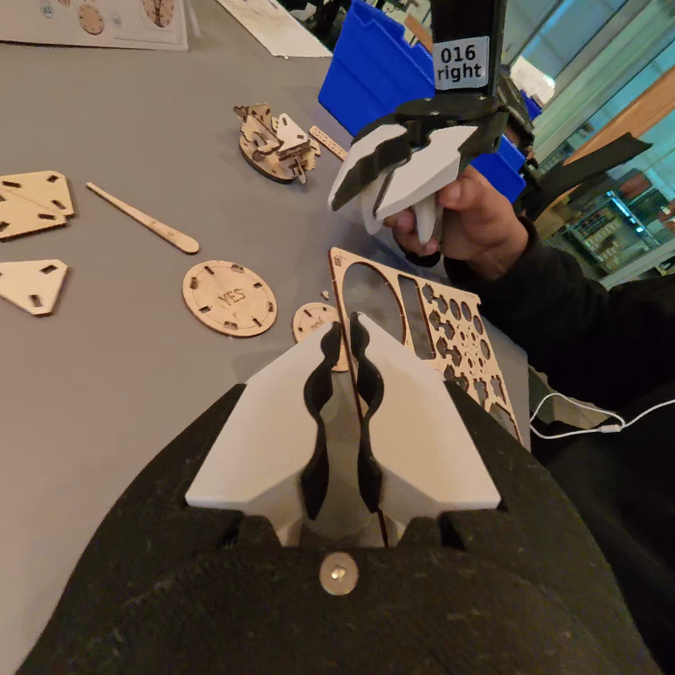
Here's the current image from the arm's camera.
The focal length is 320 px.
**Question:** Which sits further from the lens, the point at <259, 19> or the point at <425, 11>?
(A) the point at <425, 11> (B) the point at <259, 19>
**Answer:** (A) the point at <425, 11>

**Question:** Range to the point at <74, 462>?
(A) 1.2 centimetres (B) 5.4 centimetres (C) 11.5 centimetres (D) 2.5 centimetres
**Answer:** (C) 11.5 centimetres

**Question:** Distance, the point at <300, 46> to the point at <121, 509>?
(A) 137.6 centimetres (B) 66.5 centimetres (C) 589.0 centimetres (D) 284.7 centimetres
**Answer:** (B) 66.5 centimetres

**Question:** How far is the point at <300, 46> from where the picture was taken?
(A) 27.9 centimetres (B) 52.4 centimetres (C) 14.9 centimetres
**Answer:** (B) 52.4 centimetres

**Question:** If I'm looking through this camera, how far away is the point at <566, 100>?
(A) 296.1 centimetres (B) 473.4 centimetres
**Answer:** (B) 473.4 centimetres

